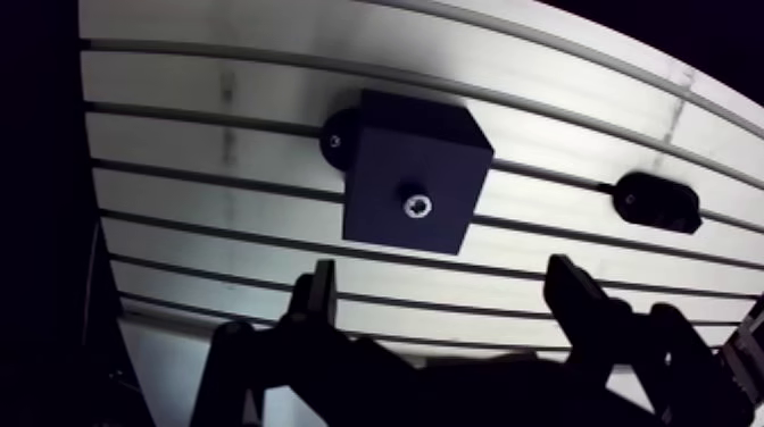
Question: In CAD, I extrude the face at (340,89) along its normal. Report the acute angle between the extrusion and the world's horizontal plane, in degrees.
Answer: 90

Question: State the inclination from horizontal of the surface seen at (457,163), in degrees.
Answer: 1

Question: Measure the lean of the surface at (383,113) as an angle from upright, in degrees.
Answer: 0

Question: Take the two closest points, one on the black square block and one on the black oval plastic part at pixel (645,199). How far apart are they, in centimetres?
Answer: 15.0

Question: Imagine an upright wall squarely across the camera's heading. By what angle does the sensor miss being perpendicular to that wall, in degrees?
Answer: 33

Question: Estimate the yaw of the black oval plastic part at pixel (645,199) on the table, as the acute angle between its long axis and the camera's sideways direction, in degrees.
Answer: 1

